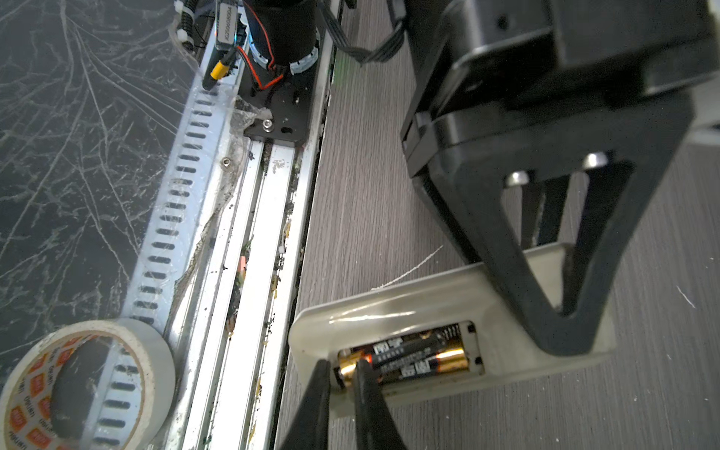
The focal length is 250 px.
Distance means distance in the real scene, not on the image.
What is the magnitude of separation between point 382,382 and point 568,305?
0.070m

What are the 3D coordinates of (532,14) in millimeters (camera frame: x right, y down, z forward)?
(37, -42, 57)

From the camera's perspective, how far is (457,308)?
0.096 m

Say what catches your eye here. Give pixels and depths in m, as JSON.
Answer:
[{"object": "remote", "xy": [389, 311], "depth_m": 0.095}]

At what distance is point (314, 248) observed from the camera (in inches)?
8.86

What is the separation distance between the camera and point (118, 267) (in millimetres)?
190

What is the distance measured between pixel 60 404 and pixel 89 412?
20 mm

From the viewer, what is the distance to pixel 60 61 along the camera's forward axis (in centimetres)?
22.2

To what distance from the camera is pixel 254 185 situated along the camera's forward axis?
0.748ft

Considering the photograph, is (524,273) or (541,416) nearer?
(524,273)

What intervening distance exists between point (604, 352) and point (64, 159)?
0.372 metres

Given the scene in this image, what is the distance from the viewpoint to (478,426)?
21.1cm

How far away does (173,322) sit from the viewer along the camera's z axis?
18.9 centimetres

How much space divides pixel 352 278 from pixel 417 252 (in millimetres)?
65

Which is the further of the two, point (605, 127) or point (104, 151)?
point (104, 151)

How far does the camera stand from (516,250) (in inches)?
3.27

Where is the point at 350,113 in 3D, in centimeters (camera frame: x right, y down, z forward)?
(-1.1, -10.9, 26.5)
